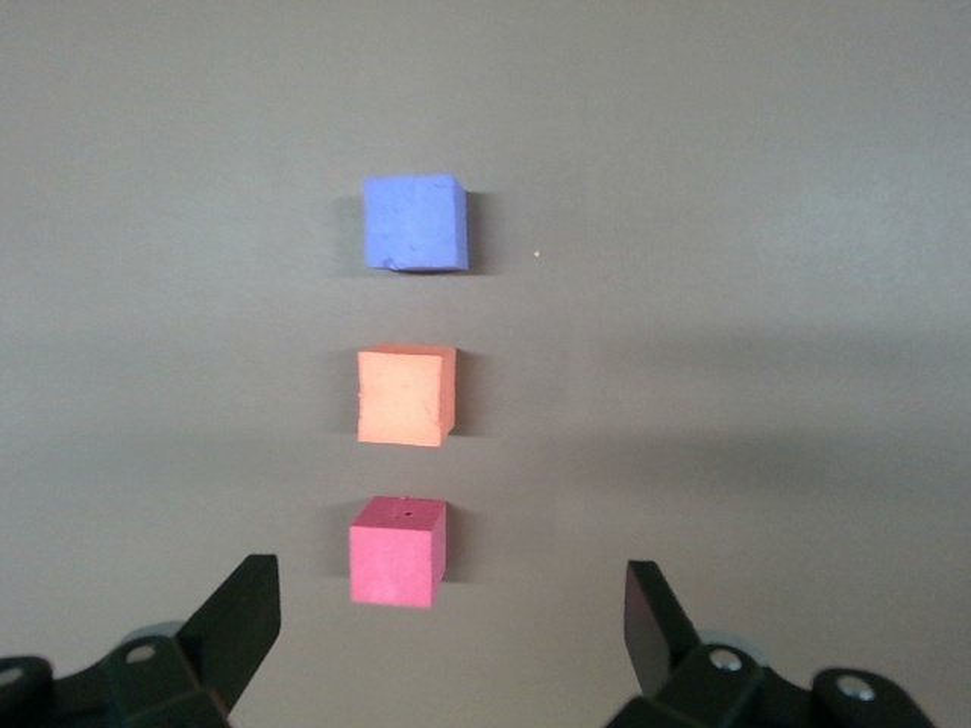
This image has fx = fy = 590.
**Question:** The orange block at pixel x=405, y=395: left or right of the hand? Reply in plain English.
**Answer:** Relative to my fingers, the orange block at pixel x=405, y=395 is on my left.

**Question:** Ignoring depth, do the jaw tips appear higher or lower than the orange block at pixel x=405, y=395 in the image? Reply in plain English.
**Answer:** The jaw tips are lower in the image.

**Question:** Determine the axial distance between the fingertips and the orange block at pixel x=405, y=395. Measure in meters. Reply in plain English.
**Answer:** The approach-axis offset between the TCP and the orange block at pixel x=405, y=395 is 0.24 m.

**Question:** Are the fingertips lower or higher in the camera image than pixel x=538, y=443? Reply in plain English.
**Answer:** The fingertips are lower in the camera image.

